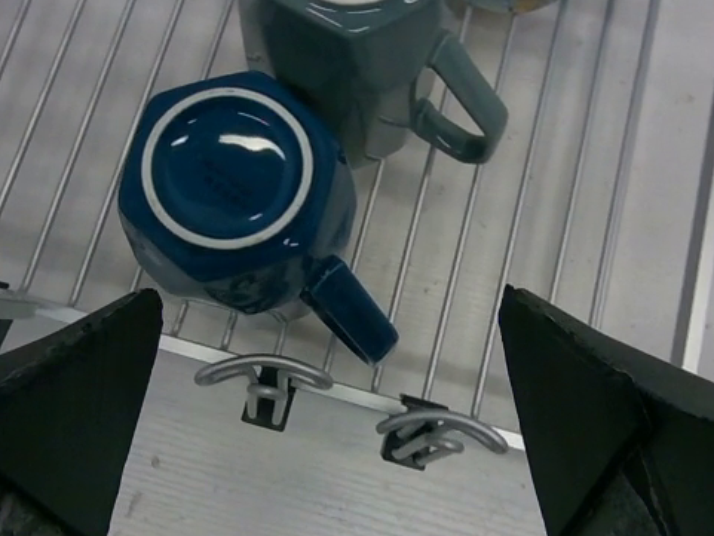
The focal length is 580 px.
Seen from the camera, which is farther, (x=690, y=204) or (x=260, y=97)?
(x=690, y=204)

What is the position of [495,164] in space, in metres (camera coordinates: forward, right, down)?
(0.328, 0.079, -0.059)

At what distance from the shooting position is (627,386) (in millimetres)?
84

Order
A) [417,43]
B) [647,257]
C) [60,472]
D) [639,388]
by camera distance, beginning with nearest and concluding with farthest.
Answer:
[639,388], [60,472], [417,43], [647,257]

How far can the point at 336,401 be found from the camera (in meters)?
0.307

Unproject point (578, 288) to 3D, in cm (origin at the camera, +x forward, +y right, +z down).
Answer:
(32.2, 12.3, 1.1)

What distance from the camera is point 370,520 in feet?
0.987

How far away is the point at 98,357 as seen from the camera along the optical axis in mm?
124

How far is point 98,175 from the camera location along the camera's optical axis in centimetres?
31.3

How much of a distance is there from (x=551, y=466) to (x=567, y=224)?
0.237 meters

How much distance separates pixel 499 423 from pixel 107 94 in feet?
0.919

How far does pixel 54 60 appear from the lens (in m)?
0.316

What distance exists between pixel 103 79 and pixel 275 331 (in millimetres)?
171

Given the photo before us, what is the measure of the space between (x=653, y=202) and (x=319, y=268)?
24.2 centimetres

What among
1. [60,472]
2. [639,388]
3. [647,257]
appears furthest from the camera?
[647,257]

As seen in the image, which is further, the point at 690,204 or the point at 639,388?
the point at 690,204

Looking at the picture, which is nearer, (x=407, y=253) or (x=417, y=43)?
(x=417, y=43)

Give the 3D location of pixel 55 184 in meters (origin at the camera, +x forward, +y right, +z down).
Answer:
(0.310, -0.164, -0.045)

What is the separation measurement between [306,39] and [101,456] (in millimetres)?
128

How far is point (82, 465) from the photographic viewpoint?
117mm

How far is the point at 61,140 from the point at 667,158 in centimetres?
34.6

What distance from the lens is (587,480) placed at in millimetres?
91

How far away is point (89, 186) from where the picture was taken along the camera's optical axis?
1.022 ft
